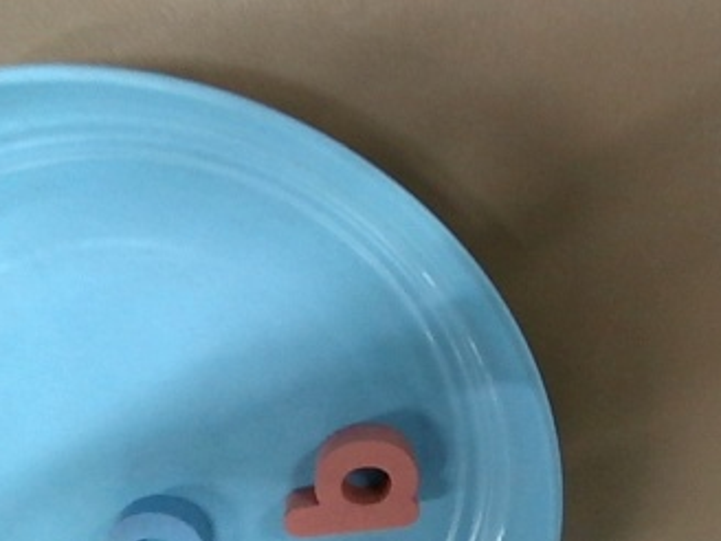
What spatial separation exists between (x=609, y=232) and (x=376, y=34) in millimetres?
69

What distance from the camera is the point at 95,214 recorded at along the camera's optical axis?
0.189m

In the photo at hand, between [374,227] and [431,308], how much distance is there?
23mm

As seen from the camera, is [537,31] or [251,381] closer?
[537,31]

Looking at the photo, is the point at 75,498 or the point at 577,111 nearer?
the point at 577,111

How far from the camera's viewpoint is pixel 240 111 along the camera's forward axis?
16.0 cm

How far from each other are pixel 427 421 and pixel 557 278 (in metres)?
0.045

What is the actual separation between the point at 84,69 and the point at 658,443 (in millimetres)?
156

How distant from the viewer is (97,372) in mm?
201

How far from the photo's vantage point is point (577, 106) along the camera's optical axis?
0.184m

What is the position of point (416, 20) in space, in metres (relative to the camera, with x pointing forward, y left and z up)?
(0.179, -0.012, 0.053)

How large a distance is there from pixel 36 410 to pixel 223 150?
0.079 meters

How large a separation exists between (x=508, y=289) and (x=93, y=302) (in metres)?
0.095

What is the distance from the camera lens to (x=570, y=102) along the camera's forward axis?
184 millimetres

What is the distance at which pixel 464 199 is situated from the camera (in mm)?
190

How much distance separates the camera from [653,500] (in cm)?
21.3

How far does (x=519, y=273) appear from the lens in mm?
195

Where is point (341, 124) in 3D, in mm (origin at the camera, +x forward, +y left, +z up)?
(186, 4, 32)

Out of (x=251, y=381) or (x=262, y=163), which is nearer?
(x=262, y=163)

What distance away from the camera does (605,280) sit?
196 mm

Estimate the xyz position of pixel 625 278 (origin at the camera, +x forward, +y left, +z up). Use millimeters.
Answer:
(195, -62, -2)
